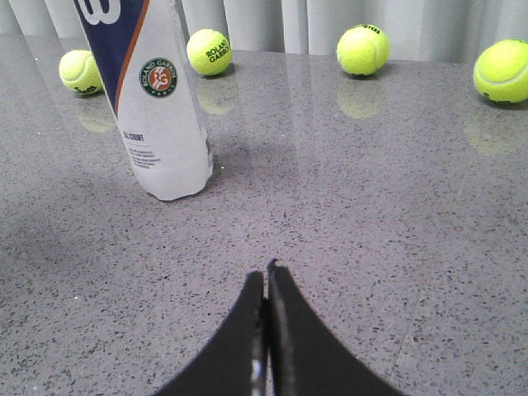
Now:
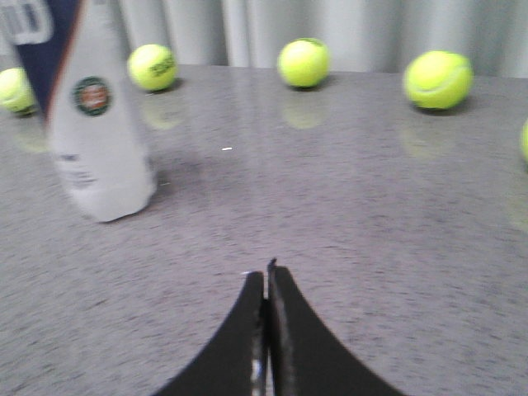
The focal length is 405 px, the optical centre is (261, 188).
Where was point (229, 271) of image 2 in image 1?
[288, 258]
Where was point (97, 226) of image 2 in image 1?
[160, 204]
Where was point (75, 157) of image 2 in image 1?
[140, 137]
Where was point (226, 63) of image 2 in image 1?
[281, 50]
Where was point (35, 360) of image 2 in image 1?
[104, 328]
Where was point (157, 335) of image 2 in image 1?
[219, 313]
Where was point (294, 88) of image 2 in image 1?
[351, 76]
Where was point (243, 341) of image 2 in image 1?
on the gripper
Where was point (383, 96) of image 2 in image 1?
[447, 87]
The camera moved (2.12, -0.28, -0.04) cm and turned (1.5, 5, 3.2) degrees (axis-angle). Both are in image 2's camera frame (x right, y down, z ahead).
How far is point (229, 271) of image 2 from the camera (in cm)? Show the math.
In image 1: (288, 258)
Lens distortion: small
With the camera's turn undone = (288, 258) rotated by (-1.5, -5, -3.2) degrees = (257, 268)
Shift in x = 257 - 229 = 28 px
Pixels from centre = 257 - 261 = -4 px
Depth = (focal length × move right - pixels from centre × move ahead) / shift = (405 × 2.12 - (-4) × (-0.04)) / 28 = (858.6 - 0.16) / 28 = 858.44 / 28 = 30.7 cm
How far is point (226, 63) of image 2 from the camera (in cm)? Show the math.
In image 1: (281, 50)
Lens distortion: small
With the camera's turn undone = (281, 50) rotated by (-1.5, -5, -3.2) degrees = (238, 62)
Shift in x = 238 - 226 = 12 px
Pixels from centre = 238 - 261 = -23 px
Depth = (focal length × move right - pixels from centre × move ahead) / shift = (405 × 2.12 - (-23) × (-0.04)) / 12 = (858.6 - 0.92) / 12 = 857.68 / 12 = 71.5 cm
